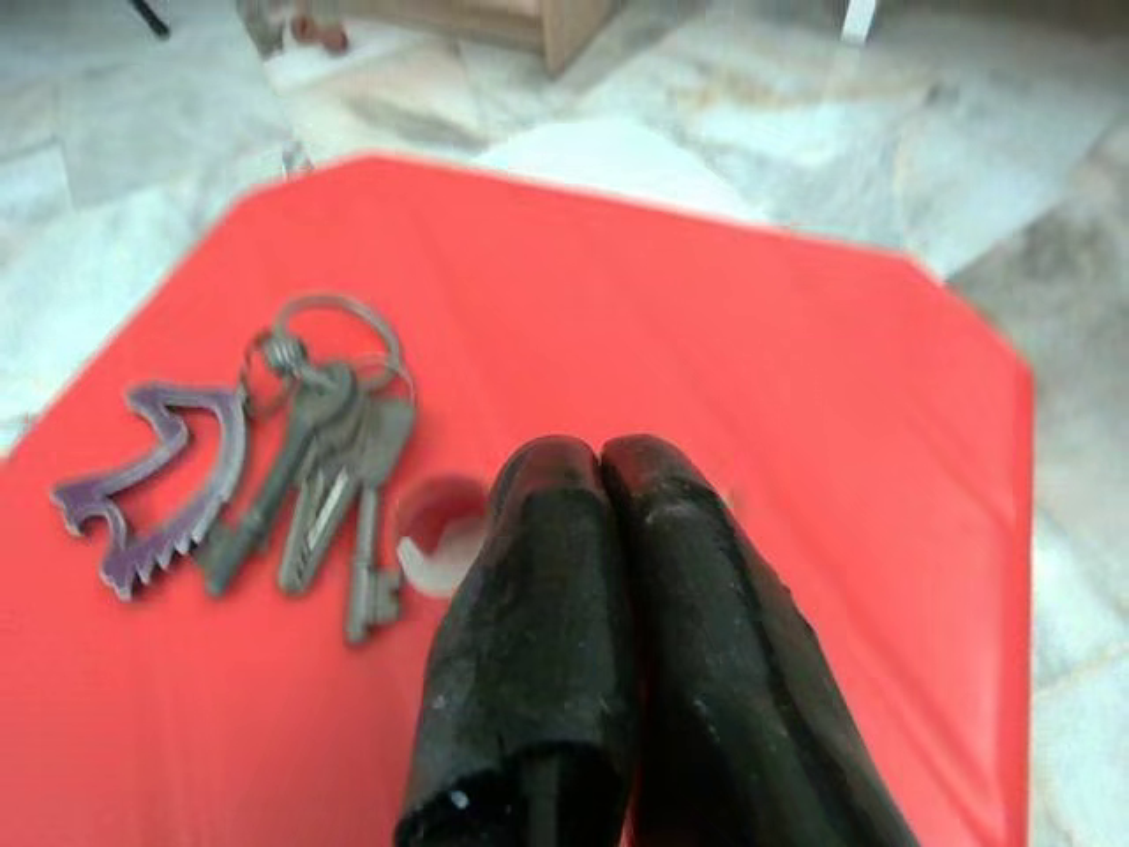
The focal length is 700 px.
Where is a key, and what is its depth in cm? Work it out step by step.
Position in the image: (314, 406)
Edge pixels: (206, 584), (344, 364)
Size in the image = √((344 − 206)² + (584 − 364)²) = 260 px
Actual size ≈ 6.7 cm
Distance from the camera = focal length × actual size / size in the image = 700 × 6.7 / 260 = 18.0 cm
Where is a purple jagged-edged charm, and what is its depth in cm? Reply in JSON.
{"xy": [83, 498], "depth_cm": 18.7}
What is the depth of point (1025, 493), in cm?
17.7
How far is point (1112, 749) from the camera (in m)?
0.524
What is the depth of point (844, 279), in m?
0.218
